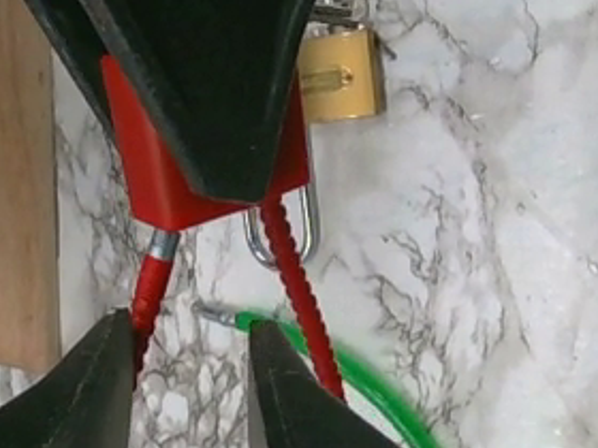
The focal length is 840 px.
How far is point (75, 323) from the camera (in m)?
0.578
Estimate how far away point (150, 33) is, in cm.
12.6
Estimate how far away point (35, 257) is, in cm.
57.2
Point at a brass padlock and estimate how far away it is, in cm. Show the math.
Pixel: (338, 65)
Opposite edges: (333, 32), (348, 119)
Size in the image = sqrt((348 - 333)^2 + (119 - 32)^2) = 88 px
Real size ≈ 4.6 cm
Distance = focal length * real size / size in the image = 840 * 4.6 / 88 = 43.9 cm
